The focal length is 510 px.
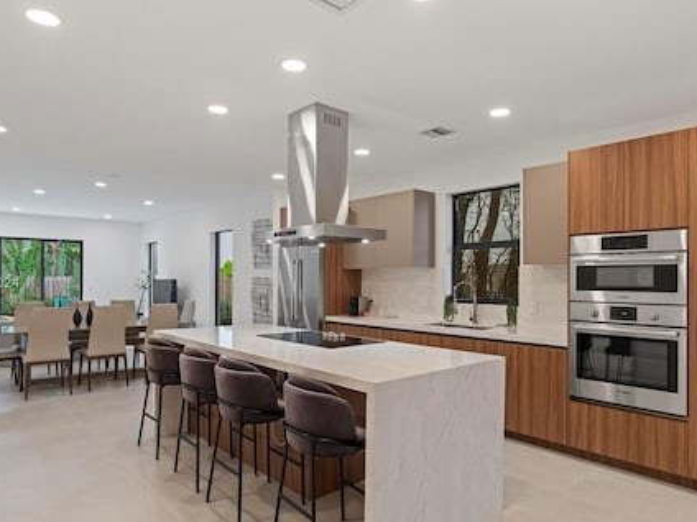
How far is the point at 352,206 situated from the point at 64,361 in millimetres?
3771

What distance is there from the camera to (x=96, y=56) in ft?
9.82

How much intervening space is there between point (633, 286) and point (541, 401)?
1.11m

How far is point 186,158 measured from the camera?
553cm

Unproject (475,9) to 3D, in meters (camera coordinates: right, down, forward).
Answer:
(0.60, -1.18, 2.49)

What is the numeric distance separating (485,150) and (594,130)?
1000mm

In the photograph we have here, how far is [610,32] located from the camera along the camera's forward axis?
2724 mm

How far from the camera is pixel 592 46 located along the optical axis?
2.89 meters

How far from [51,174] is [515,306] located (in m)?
5.74

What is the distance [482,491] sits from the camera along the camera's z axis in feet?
9.01

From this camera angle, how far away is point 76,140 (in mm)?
4819

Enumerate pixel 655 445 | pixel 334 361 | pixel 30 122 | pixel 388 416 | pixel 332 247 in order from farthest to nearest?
pixel 332 247, pixel 30 122, pixel 655 445, pixel 334 361, pixel 388 416

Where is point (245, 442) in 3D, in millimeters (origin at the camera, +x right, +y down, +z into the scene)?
(-741, 1310, 3626)

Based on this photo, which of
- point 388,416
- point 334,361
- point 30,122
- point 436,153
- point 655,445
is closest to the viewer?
point 388,416

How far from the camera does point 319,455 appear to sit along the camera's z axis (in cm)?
231

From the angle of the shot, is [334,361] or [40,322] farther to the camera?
[40,322]

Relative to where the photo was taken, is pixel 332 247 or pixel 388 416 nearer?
pixel 388 416

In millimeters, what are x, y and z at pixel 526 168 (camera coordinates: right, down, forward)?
(1580, -817, 4660)

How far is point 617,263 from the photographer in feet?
12.0

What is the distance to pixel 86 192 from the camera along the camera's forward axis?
7820mm

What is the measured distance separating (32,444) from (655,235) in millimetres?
4821

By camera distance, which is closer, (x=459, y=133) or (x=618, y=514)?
(x=618, y=514)

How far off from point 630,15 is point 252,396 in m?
2.65
